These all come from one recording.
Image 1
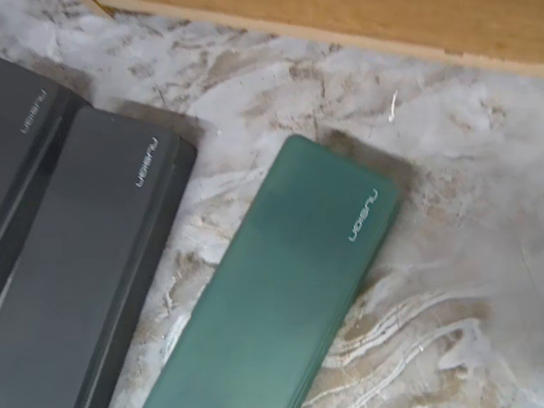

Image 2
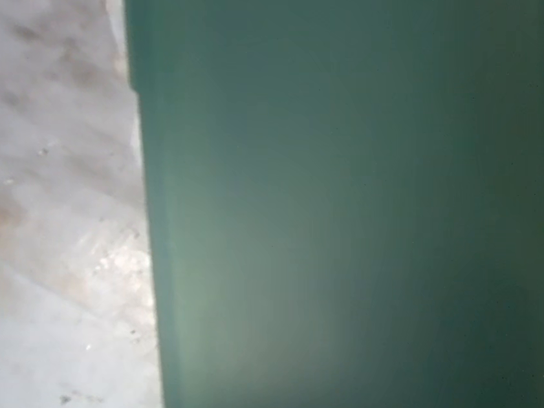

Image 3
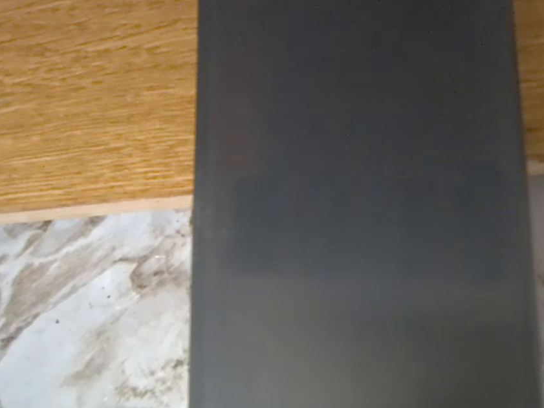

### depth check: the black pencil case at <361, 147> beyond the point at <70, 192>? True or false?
false

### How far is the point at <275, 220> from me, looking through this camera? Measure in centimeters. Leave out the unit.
9.0

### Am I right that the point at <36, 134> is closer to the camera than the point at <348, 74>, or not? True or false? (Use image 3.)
false

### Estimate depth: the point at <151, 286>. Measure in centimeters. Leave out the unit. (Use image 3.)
16.1

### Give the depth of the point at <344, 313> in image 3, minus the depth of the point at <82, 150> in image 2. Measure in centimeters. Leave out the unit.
-2.8

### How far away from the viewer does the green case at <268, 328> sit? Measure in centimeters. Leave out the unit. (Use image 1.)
22.2

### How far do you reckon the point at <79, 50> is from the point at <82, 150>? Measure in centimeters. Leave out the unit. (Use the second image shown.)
2.0

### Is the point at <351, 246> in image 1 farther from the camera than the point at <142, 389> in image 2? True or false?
true

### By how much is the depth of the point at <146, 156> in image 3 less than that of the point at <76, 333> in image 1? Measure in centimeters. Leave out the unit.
12.2

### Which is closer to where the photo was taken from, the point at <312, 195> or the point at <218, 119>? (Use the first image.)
point at <312, 195>

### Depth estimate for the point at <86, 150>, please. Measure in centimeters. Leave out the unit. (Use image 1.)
29.3

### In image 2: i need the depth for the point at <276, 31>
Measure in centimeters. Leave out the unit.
9.3

